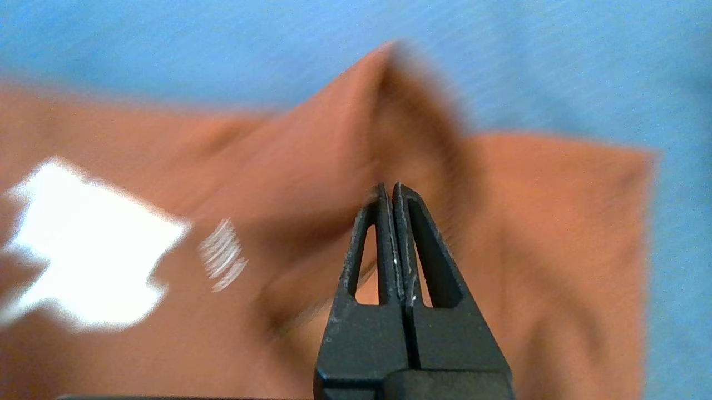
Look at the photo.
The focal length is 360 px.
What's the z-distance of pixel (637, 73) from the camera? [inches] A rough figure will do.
8 in

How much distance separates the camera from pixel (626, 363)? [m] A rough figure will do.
0.15 m

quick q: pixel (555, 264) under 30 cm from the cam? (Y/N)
Y

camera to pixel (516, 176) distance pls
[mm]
167 mm

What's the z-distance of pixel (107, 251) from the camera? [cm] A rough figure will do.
16 cm

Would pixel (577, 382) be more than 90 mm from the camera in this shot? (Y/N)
Y

